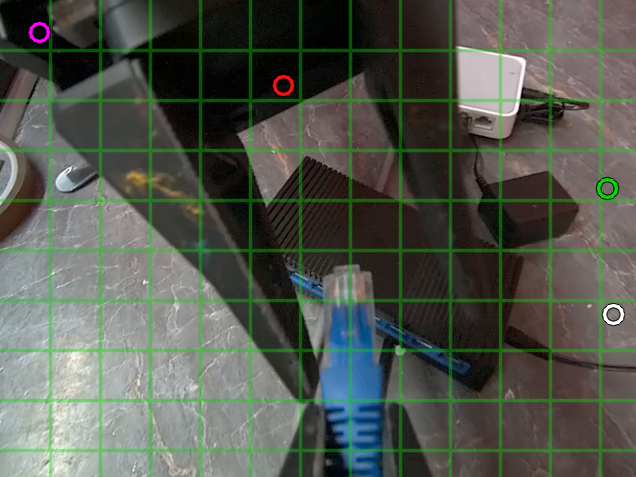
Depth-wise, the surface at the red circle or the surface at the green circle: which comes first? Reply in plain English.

The surface at the red circle, it seems.

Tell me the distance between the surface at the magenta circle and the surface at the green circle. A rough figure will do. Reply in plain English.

36 cm

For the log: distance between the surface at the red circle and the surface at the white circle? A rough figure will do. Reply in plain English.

Around 25 cm.

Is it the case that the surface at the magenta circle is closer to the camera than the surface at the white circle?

Yes.

